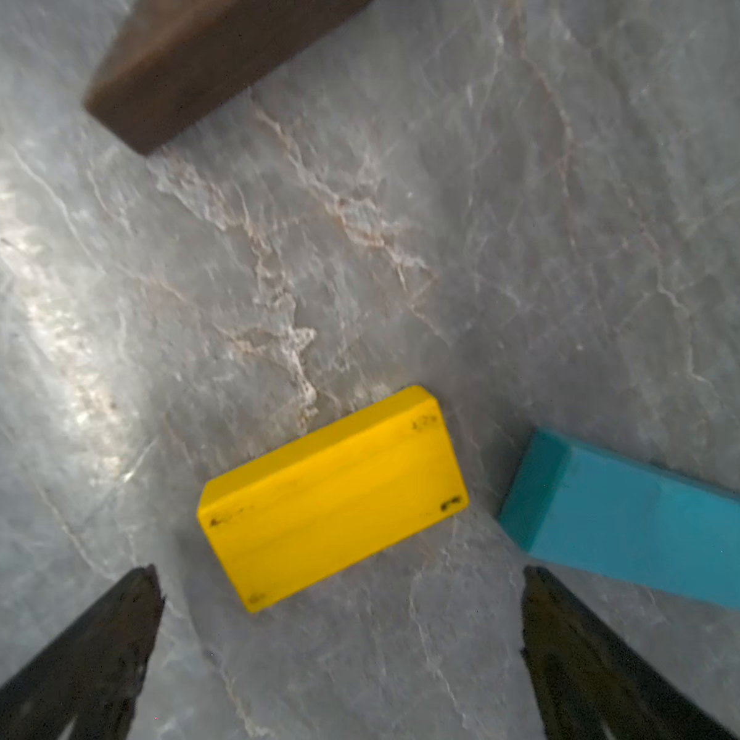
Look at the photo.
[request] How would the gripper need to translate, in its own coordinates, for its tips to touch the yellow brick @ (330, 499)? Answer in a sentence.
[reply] Travel 0.1 centimetres left, 1.9 centimetres up and 1.0 centimetres forward.
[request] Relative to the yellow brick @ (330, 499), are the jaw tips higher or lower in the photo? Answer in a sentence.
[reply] In the photo, the jaw tips appear lower than the yellow brick @ (330, 499).
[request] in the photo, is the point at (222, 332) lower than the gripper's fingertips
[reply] No.
